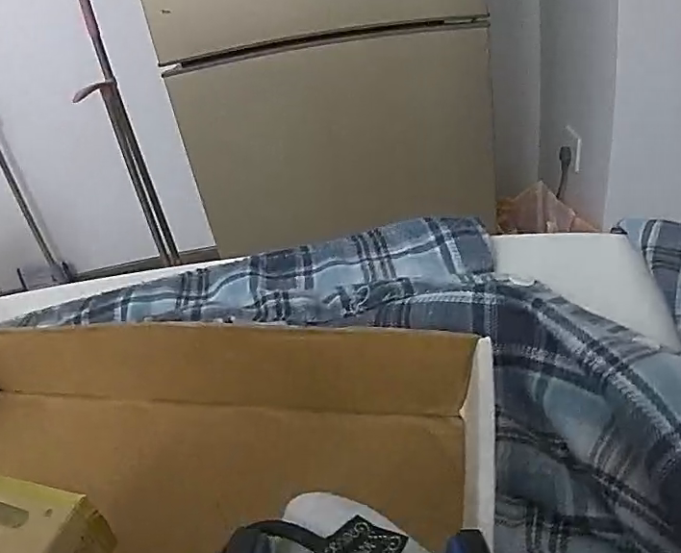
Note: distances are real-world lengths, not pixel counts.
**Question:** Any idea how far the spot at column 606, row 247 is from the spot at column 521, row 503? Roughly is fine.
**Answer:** About 178 millimetres apart.

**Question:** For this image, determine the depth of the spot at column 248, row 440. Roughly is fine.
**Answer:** It's 216 millimetres away.

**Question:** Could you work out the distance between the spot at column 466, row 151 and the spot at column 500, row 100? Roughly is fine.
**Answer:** Roughly 573 millimetres in a straight line.

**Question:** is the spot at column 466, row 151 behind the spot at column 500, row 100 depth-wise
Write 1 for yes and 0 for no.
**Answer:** 0

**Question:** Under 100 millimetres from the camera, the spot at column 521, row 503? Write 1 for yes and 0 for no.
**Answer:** 0

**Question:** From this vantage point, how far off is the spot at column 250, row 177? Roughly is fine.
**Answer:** Approximately 1026 millimetres.

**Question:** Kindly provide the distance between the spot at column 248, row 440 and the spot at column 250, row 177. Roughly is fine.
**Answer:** Roughly 853 millimetres.

